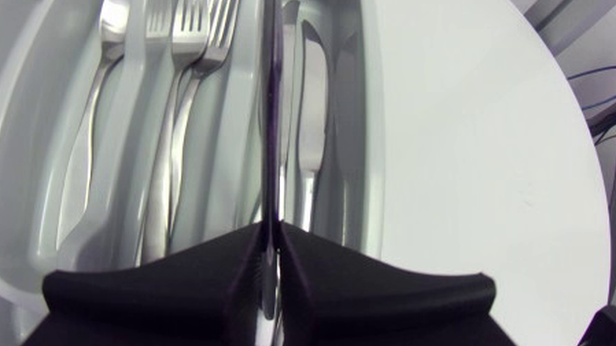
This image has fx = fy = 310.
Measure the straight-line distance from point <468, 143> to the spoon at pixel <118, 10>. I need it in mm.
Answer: Roughly 264mm in a straight line.
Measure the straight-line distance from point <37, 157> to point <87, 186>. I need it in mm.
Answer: Roughly 40mm in a straight line.
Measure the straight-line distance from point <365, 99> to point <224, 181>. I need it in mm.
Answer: Roughly 77mm in a straight line.
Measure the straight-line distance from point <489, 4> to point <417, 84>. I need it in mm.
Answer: Roughly 179mm in a straight line.
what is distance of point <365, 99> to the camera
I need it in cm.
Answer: It's 13.7cm away.
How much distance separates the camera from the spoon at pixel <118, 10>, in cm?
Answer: 16.0cm from the camera.
